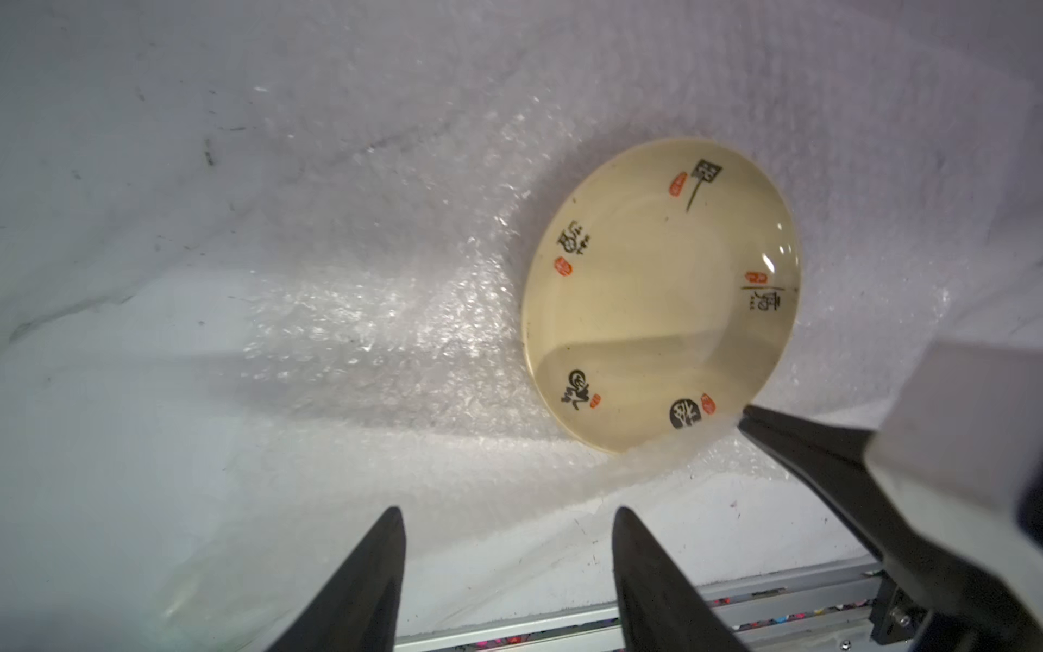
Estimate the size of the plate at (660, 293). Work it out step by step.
Physical size ≈ 16.1 cm
Edge pixels: (521, 337), (797, 240)
Size in the image = √((797 - 521)² + (337 - 240)²) = 293 px
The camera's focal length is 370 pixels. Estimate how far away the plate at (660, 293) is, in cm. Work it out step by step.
Distance from the camera = focal length · physical size / size in the image = 370 · 16.1 / 293 = 20.3 cm
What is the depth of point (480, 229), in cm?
17.5
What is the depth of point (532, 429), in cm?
20.4
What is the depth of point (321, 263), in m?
0.17
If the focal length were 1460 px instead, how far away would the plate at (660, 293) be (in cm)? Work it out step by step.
Distance from the camera = focal length · physical size / size in the image = 1460 · 16.1 / 293 = 80.2 cm
